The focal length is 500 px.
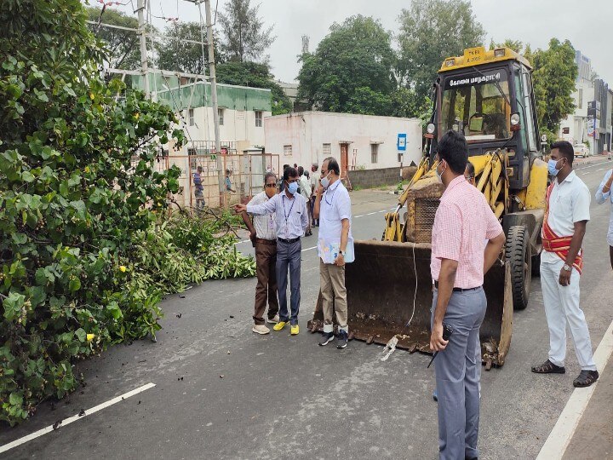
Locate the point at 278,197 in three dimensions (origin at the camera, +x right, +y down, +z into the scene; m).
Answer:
(-0.34, -0.41, 6.18)

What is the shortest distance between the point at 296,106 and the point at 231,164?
108 feet

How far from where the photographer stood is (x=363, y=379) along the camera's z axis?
15.9 ft

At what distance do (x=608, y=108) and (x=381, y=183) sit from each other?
65749 mm

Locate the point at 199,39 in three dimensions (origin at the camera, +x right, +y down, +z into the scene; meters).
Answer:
(-10.52, -18.73, 49.06)

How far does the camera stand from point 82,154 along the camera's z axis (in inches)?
195

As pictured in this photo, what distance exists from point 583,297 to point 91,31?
23.4 feet

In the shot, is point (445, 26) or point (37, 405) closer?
point (37, 405)

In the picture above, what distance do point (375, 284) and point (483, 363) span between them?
1.63 metres

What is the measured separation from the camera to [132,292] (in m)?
6.63

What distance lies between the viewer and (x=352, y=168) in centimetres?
2880

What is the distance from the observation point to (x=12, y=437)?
4.10 metres

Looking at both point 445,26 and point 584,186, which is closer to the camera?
point 584,186

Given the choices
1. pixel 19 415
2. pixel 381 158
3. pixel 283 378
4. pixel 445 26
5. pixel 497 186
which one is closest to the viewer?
pixel 19 415

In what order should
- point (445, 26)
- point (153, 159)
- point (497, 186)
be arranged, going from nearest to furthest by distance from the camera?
point (153, 159), point (497, 186), point (445, 26)

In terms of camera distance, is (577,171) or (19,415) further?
(577,171)

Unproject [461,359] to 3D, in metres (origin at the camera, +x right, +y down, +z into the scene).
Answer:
(1.00, 0.83, 3.20)

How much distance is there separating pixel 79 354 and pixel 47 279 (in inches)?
71.4

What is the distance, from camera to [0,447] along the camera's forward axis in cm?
396

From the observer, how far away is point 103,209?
4797 millimetres

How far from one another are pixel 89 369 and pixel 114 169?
216 cm

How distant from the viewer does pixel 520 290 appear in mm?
6555

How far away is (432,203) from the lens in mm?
6316
